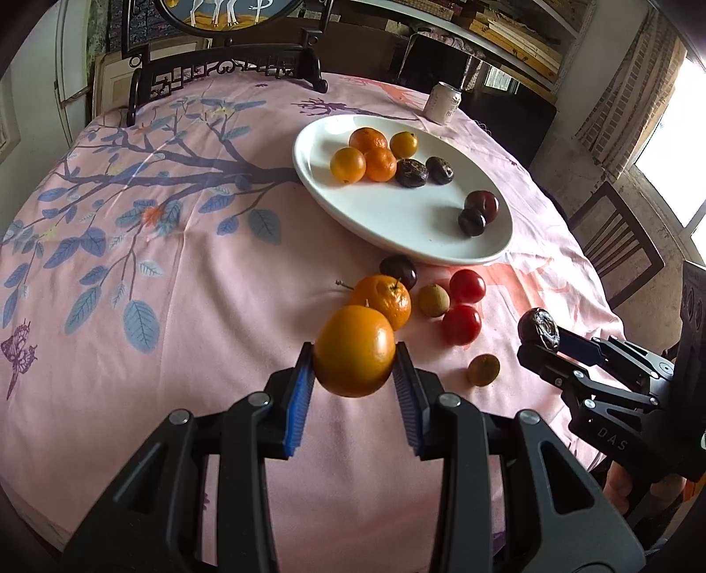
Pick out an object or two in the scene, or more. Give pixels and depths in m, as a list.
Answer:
- smooth orange (354,351): 0.100 m
- counter (176,335): 0.145 m

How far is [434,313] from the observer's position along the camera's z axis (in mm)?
193

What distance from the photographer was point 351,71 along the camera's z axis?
926mm

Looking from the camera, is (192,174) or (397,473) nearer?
(397,473)

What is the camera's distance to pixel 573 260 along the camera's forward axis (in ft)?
1.061

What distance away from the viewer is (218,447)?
64mm

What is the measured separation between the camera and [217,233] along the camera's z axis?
0.641ft

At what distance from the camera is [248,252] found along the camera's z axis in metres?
0.195

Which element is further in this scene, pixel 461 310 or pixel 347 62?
pixel 347 62

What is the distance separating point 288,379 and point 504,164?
0.544 meters

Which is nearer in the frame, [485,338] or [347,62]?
[485,338]

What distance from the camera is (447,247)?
247mm

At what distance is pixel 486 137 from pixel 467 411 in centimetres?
64.6

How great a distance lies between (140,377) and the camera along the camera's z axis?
0.121 m

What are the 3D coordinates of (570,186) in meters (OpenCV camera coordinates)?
(1.268, -0.542, 1.134)

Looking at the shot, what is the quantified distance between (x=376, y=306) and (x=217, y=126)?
0.326 m

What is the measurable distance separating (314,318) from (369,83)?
0.661m

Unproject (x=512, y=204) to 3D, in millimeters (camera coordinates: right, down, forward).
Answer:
(247, -117, 357)
